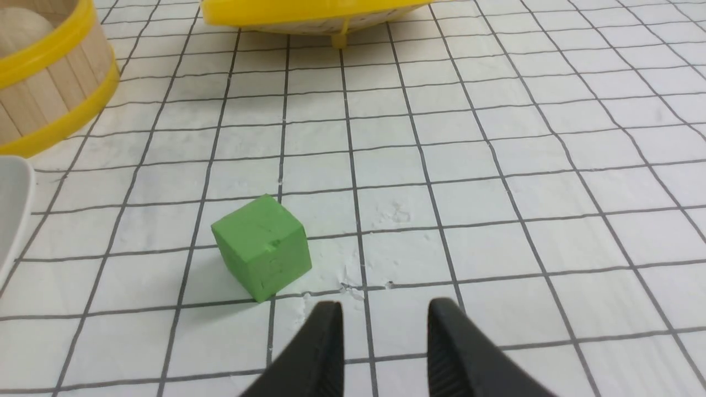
How far are the green cube at (261, 255) and pixel (320, 90) from each other?
Answer:
In the real scene, the green cube at (261, 255) and pixel (320, 90) are separated by 19.6 centimeters, point to point.
what is the distance from camera to the steamer wall at (50, 93) minus the distance to the green cube at (261, 255)
Answer:
Depth-wise, the steamer wall at (50, 93) exceeds the green cube at (261, 255) by 10.9 centimeters.
Is distance camera to pixel (146, 300) smaller than 11 centimeters? (Y/N)
Answer:
N.
Please report the distance between the lens and pixel (644, 325).
Answer:
Relative to the camera, pixel (644, 325) sits at a depth of 22.3 centimeters.
Please report the distance between the lens and pixel (320, 90).
Answer:
Along the camera's viewing axis, pixel (320, 90) is 37.8 centimeters out.
Roughly how far is the steamer wall at (50, 93) from pixel (644, 325) in the actual scene?
Answer:
The direct distance between the steamer wall at (50, 93) and pixel (644, 325) works out to 36.3 centimeters.
